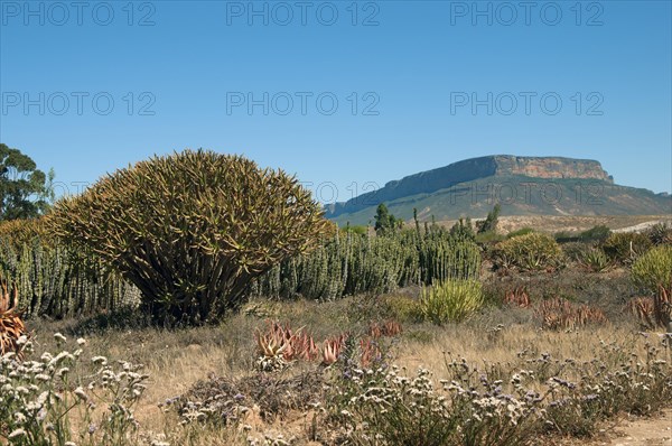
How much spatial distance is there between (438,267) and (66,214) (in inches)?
466

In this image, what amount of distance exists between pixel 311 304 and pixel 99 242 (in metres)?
5.70

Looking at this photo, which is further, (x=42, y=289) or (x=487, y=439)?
(x=42, y=289)

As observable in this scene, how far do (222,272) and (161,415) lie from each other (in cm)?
574

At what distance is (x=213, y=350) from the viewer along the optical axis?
9.32 metres

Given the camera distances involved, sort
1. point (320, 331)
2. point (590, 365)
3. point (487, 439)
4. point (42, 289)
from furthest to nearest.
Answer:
point (42, 289), point (320, 331), point (590, 365), point (487, 439)

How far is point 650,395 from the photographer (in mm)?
6414

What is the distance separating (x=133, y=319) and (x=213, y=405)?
6793mm

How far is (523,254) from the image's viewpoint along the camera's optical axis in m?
26.6

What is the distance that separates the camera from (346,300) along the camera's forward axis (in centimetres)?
1595

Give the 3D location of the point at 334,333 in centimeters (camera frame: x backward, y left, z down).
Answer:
(-1073, 3, 178)

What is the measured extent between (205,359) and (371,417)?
12.7 feet

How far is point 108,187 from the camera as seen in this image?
1165 centimetres

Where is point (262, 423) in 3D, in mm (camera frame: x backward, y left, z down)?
(-6141, 678, 1848)

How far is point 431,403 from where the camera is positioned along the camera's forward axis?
5.46 m

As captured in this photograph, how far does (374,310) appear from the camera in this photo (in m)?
13.5

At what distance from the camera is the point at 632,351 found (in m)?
8.52

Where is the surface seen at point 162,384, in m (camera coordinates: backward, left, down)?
(-7.53, 1.96, 1.83)

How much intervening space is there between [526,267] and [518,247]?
4.50 ft

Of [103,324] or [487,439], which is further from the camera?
[103,324]

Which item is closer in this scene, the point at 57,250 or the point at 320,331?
the point at 320,331

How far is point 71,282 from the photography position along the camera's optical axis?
540 inches

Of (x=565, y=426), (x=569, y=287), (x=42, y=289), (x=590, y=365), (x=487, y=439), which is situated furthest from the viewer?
(x=569, y=287)
